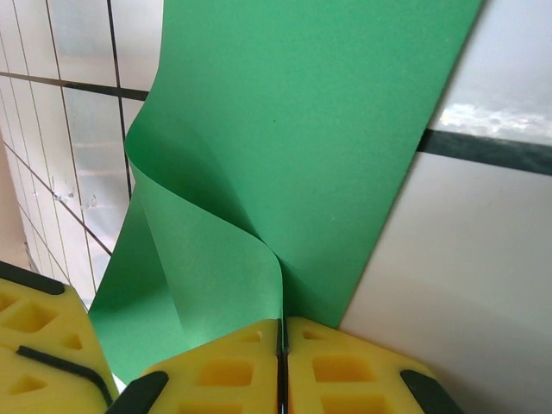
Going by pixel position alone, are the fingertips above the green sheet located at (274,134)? no
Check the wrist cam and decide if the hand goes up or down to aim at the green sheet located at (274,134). up
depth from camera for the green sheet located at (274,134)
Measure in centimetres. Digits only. 8.2
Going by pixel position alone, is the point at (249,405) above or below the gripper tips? below
